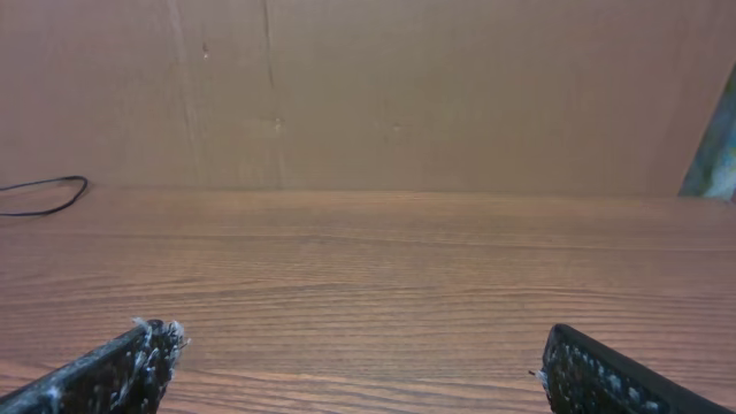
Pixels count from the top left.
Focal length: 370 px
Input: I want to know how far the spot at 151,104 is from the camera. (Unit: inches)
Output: around 23.6 in
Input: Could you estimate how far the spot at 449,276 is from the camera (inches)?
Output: around 16.5 in
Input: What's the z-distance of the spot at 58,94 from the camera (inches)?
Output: around 23.7 in
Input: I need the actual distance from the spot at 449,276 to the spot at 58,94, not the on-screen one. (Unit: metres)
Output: around 0.674 m
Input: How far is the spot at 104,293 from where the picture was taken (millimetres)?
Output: around 396 mm
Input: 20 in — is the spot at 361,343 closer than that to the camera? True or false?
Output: true
